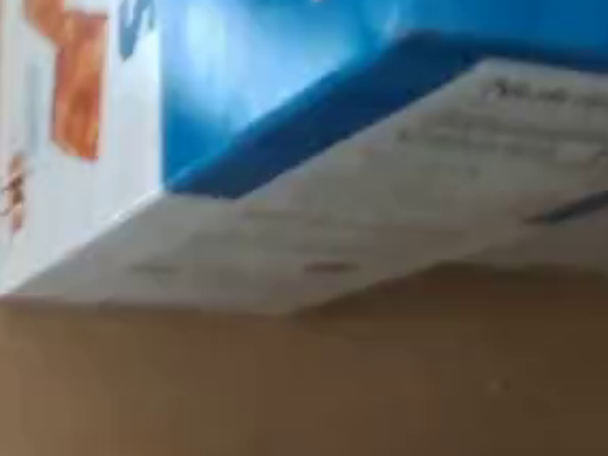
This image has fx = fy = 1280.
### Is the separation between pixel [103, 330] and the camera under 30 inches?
yes

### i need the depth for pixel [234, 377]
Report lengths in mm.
roughly 332 millimetres

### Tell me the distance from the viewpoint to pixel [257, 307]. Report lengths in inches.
roughly 13 inches

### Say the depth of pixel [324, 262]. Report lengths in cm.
roughly 25 centimetres

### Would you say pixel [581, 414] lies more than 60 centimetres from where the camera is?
no

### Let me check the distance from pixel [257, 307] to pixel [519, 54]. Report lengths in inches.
roughly 8 inches

